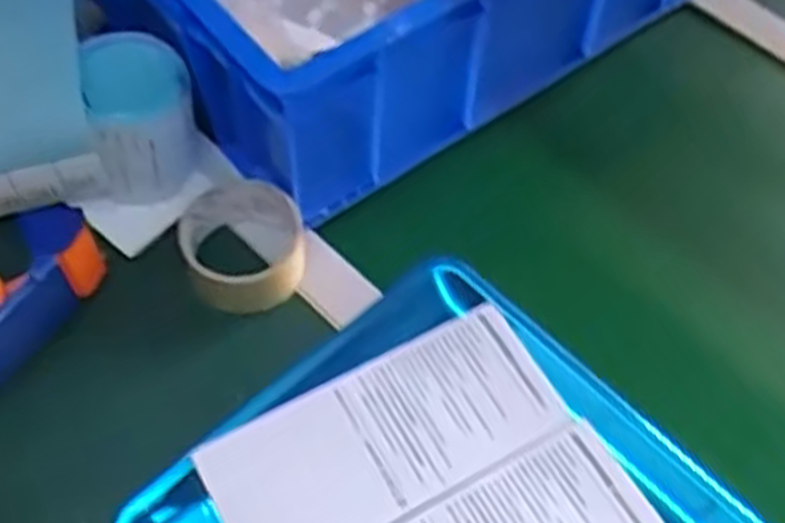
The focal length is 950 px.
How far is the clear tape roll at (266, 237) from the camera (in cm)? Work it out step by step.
Edges: (241, 178), (241, 315)
True span ~ 9.4 cm
Span in the image = 315 - 178 = 137 px
Distance from the camera = focal length * true span / span in the image = 950 * 9.4 / 137 = 65.2 cm
